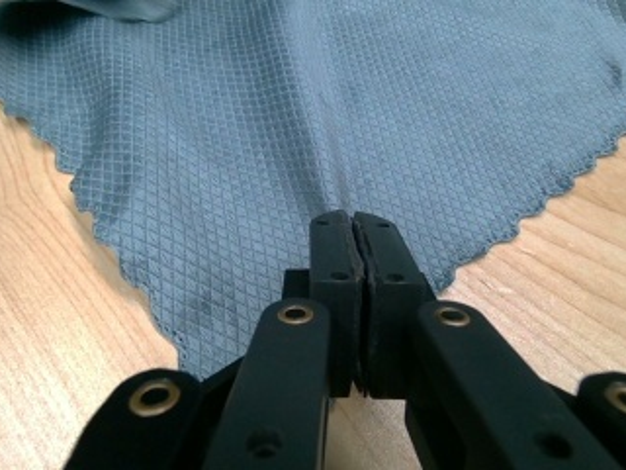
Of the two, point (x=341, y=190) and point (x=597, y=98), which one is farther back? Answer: point (x=597, y=98)
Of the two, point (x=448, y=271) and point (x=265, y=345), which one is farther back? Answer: point (x=448, y=271)
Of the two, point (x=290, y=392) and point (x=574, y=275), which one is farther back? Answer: point (x=574, y=275)
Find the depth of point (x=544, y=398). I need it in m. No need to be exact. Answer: 0.05 m
